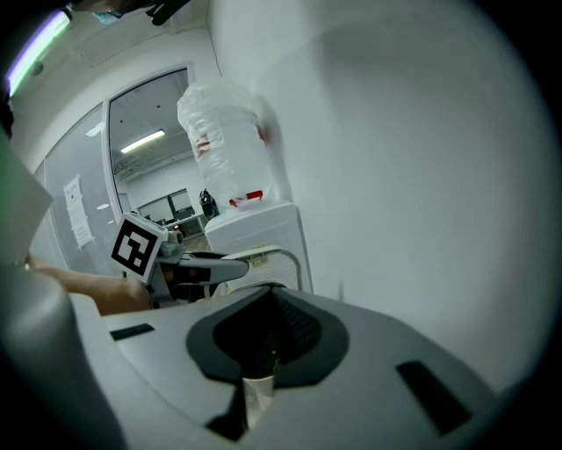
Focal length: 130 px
Check: the surface at column 392, row 275 nearer than 3 inches to camera? (yes/no) -> No.
Please estimate how far the surface at column 215, row 156 lies from the surface at column 263, row 191. Tell me briefly. -> I get 6.8 inches.
please estimate depth for the surface at column 169, row 258
Tell me briefly. -> I'd say 6.0 inches.
Say how far the surface at column 200, row 185 is from the surface at column 169, row 258. Tell me briefly. -> Best guess: 184.2 inches.
Can you tell how far the surface at column 178, row 141 is from the camera? Tell me briefly. -> Around 115.6 inches.
Tell me how far into the scene the surface at column 215, row 156 sits, measured from the camera. Tell me briefly. -> That's 12.7 inches.
